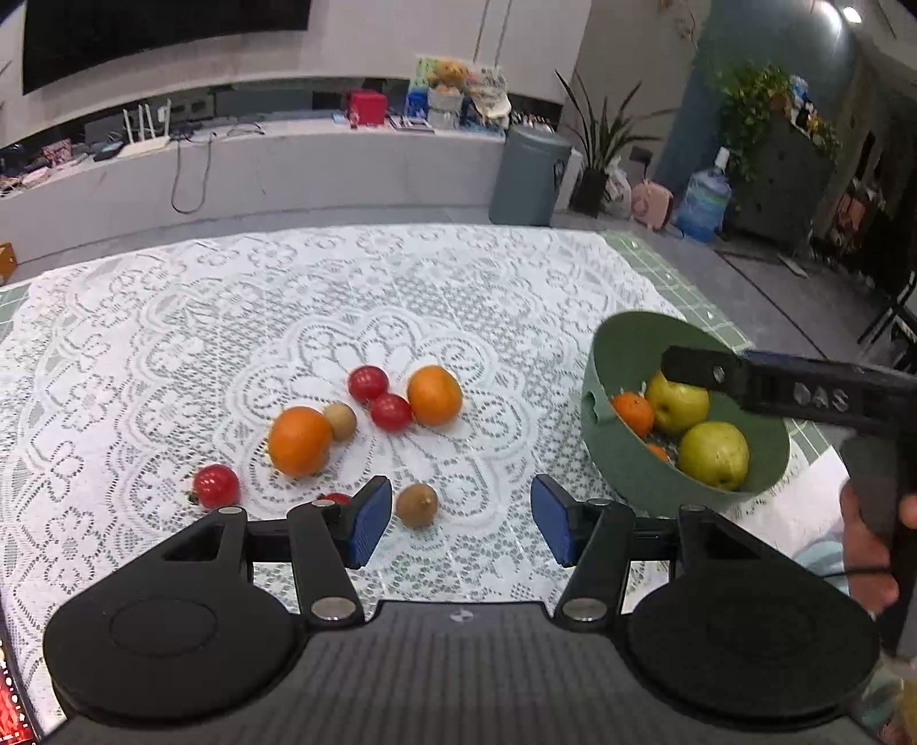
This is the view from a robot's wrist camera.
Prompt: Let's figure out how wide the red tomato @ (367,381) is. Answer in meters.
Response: I'd put it at 0.031 m.

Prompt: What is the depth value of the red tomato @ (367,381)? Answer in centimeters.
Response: Estimated at 31.7 cm.

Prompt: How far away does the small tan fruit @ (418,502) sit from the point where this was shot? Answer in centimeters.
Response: That's 25.6 cm.

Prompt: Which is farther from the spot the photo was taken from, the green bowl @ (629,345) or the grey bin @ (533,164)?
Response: I think the grey bin.

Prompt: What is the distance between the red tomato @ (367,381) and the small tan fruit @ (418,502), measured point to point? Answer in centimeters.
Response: About 10.7 cm.

